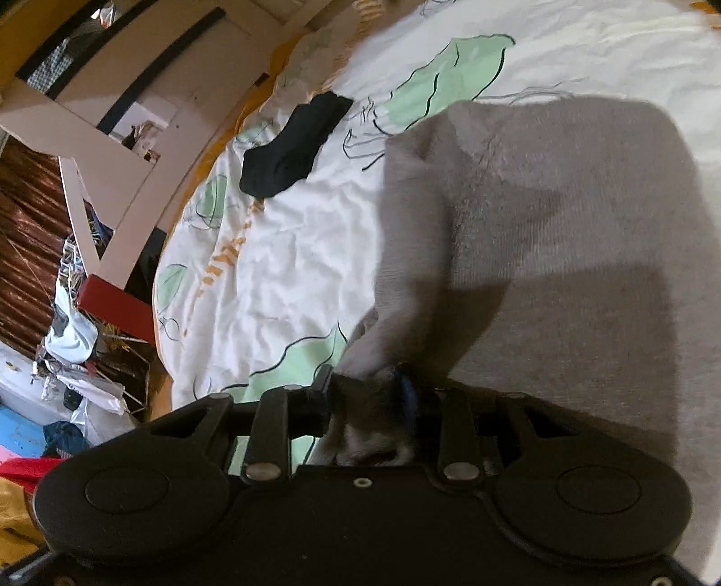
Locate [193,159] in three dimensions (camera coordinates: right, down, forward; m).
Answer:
(-0.566, -0.454, 0.939)

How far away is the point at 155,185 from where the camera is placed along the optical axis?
865mm

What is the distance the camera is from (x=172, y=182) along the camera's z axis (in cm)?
90.3

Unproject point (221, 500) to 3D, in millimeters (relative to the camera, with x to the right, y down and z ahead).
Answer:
(-25, 35, 46)

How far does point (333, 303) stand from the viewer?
0.31 meters

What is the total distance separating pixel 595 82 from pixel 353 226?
0.28m

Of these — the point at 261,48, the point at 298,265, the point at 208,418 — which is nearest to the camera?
the point at 208,418

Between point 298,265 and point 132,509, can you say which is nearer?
point 132,509

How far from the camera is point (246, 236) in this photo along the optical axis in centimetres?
59.9

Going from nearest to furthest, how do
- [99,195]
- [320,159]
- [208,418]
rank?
[208,418]
[320,159]
[99,195]

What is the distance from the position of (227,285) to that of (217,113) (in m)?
0.82

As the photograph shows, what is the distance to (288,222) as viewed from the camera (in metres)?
0.49

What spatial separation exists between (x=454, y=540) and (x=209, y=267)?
2.117 ft

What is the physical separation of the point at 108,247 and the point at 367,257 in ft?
3.01

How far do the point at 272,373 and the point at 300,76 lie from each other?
90.4 centimetres

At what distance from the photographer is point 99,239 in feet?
3.62

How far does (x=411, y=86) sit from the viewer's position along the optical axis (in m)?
0.43

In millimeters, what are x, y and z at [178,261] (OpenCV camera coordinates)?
(-435, -83, 693)

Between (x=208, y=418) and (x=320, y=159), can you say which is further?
(x=320, y=159)

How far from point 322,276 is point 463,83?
0.937 feet

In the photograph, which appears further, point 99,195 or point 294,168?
point 99,195

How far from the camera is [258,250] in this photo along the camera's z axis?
51.9 cm

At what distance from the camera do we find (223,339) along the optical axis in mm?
431
